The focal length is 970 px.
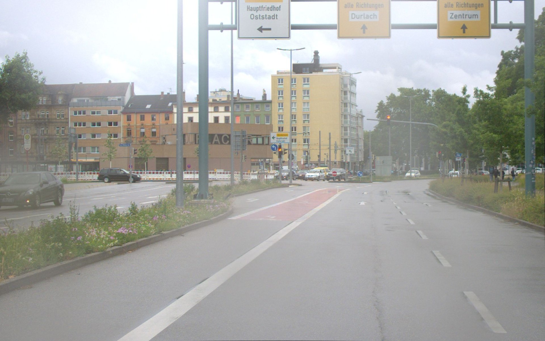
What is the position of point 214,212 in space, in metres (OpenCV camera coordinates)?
(-1.48, 1.18, 25.62)

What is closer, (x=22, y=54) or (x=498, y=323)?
(x=498, y=323)

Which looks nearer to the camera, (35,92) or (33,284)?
(33,284)

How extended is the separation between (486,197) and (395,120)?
130ft

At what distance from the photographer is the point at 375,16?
3173 centimetres

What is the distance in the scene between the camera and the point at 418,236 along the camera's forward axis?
851 inches

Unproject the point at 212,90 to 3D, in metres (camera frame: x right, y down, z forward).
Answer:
(-1.93, -2.49, 32.01)

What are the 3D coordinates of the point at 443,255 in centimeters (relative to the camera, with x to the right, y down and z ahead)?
(300, 151, 1682)

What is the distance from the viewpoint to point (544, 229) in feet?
80.7

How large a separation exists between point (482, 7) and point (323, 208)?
9.11 meters

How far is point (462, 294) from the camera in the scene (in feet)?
37.7

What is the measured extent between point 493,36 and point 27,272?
23.3m

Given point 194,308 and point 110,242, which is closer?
point 194,308

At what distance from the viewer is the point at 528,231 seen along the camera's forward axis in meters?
24.1

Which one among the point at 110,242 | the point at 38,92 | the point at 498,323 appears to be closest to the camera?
the point at 498,323

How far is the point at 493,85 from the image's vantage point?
126 ft

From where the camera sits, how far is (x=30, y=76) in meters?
72.3

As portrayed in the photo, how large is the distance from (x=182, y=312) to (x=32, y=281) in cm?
233

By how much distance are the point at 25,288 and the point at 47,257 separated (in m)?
1.46

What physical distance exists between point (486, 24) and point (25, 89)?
46955 mm

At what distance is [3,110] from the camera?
70731mm

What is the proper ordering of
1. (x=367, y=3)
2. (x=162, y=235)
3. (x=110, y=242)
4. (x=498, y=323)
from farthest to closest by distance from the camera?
(x=367, y=3), (x=162, y=235), (x=110, y=242), (x=498, y=323)

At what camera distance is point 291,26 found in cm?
3183
